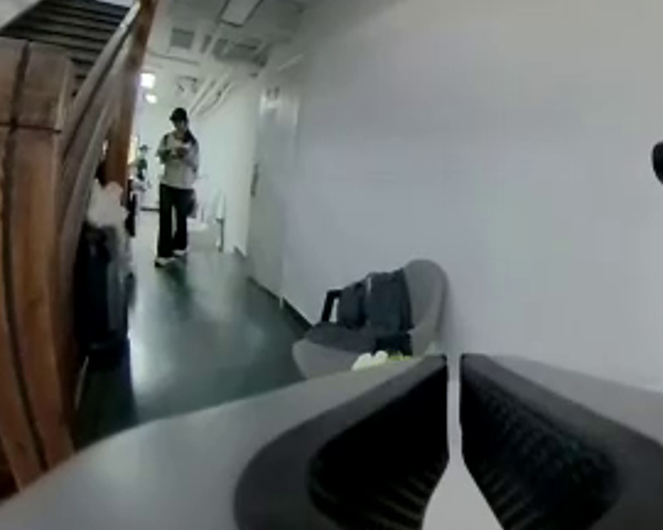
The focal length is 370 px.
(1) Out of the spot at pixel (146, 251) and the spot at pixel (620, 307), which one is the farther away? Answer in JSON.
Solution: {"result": "spot at pixel (146, 251)"}
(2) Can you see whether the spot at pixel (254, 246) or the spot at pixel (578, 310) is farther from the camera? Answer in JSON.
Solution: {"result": "spot at pixel (254, 246)"}
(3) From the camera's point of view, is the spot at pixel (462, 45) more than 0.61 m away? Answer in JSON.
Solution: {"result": true}
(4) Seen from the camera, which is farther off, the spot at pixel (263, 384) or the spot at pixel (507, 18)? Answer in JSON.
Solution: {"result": "spot at pixel (263, 384)"}
